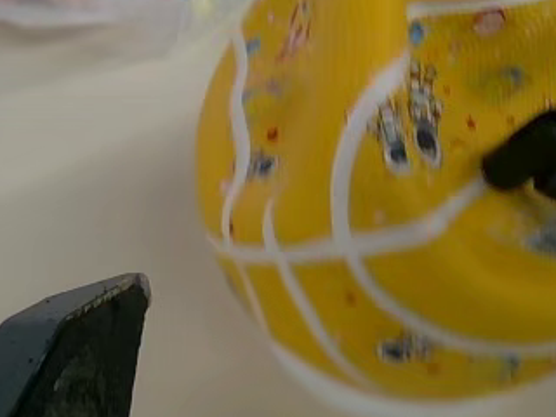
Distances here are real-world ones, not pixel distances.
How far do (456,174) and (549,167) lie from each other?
32 mm

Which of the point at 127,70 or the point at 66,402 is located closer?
the point at 66,402

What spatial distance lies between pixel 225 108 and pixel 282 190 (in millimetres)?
58

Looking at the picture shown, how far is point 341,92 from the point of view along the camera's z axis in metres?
0.172

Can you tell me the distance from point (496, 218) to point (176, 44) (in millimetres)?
313

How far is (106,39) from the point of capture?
0.461m

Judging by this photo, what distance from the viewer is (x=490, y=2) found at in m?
0.222

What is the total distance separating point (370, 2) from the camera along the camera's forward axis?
0.183 metres

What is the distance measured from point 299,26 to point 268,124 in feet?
0.100

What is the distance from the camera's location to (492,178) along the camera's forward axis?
22.3 centimetres

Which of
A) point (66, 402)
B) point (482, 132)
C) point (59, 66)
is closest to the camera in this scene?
point (66, 402)

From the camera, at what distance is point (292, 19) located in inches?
8.27

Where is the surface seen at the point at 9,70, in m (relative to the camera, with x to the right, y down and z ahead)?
(-0.167, -0.086, 0.438)

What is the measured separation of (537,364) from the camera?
20.0 cm

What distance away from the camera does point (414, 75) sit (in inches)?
8.46

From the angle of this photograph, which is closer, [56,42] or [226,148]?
[226,148]

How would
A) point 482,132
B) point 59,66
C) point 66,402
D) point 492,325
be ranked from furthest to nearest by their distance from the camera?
1. point 59,66
2. point 482,132
3. point 492,325
4. point 66,402

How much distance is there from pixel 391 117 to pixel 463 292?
50 millimetres

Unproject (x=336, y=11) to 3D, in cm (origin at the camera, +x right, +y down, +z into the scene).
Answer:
(1.6, -5.3, 18.6)

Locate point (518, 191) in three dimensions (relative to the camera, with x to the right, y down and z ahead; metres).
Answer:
(0.081, -0.005, 0.226)

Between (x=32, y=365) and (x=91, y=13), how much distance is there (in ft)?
1.437

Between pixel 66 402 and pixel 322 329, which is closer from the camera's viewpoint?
pixel 66 402

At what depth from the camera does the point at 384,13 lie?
18.1 centimetres
